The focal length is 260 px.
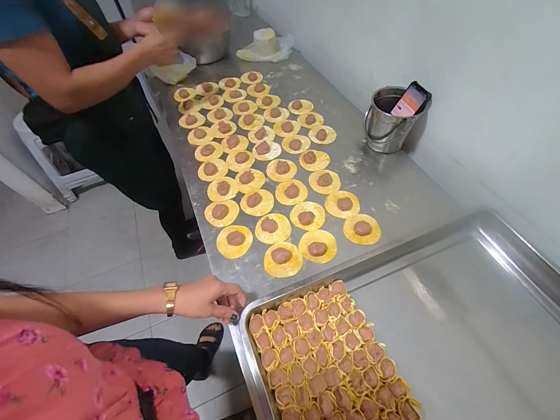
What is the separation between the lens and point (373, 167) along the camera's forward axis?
70.9 cm

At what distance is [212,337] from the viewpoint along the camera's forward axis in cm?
114.7

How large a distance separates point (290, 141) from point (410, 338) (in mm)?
571

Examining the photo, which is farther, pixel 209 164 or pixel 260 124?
pixel 260 124

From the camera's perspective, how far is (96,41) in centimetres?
69.3

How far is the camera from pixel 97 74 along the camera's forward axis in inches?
22.18

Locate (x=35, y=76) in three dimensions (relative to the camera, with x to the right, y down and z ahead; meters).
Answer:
(-0.554, -0.303, 0.581)

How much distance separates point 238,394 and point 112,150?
3.468 feet

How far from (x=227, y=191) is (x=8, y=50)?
534 mm

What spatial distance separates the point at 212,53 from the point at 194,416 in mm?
1071

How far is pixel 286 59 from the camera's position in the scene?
1028 millimetres

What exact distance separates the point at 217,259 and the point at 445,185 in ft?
2.001

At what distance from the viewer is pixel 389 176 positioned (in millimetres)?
689

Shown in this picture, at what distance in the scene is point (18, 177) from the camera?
158.1 centimetres

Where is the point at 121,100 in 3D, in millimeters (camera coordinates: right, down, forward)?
(-394, -271, 636)

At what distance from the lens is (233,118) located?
838 millimetres

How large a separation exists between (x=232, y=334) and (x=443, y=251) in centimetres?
47.3

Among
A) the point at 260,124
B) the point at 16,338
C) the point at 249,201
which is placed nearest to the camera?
the point at 16,338

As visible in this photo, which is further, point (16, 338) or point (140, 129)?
point (140, 129)

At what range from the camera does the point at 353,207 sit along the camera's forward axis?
0.623 m

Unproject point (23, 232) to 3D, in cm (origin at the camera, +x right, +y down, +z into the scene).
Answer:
(-156.5, 13.7, 156.3)

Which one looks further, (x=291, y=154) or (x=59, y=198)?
(x=59, y=198)

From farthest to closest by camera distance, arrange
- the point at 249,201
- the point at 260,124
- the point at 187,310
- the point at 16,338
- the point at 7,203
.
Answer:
the point at 7,203 → the point at 260,124 → the point at 249,201 → the point at 187,310 → the point at 16,338
